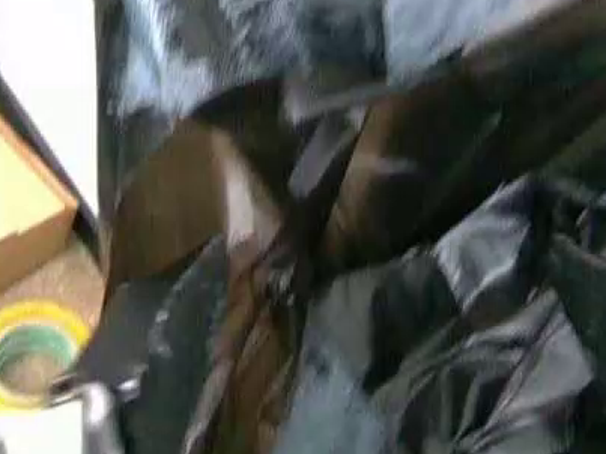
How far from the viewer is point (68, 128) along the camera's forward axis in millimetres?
686

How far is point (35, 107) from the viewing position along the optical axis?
0.737 metres

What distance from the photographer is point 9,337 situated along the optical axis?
55.7 centimetres

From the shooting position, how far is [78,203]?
2.300 feet

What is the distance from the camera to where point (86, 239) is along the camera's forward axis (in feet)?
2.311

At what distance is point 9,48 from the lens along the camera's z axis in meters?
0.750

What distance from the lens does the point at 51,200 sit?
2.160ft
